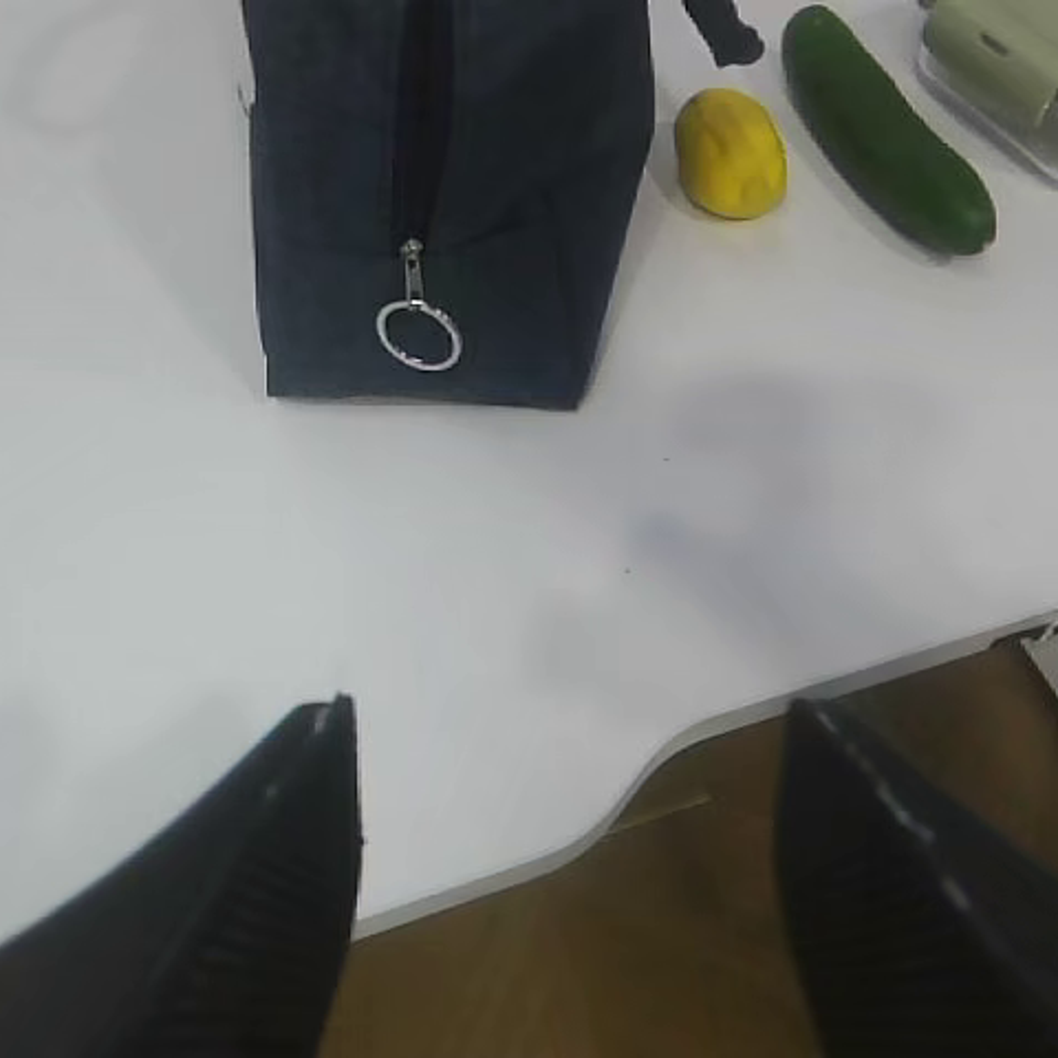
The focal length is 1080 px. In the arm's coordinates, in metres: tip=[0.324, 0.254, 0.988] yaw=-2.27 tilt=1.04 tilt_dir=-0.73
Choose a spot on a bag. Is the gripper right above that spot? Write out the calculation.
Bag: at (439, 177)
Where the gripper would land: below the image
Error right in the image ≈ -0.036 m
Error up in the image ≈ 0.256 m
Image right, in the arm's axes = (cos(yaw), sin(yaw)) = (cos(-2.27), sin(-2.27)) = (-0.644, -0.765)
Image up, in the arm's axes = (-sin(yaw), cos(yaw)) = (0.765, -0.644)
Move = error right × image right + error up × image up = -0.036 × (-0.644, -0.765) + 0.256 × (0.765, -0.644) = (0.219, -0.137) m
New position = tip + move = (0.324, 0.254) + (0.219, -0.137) = (0.543, 0.117) m
Distance to move = √(0.219² + (-0.137)²) = 0.258 m
Lined up (within 0.02 m)? 0.258 ≥ 0.02, so no
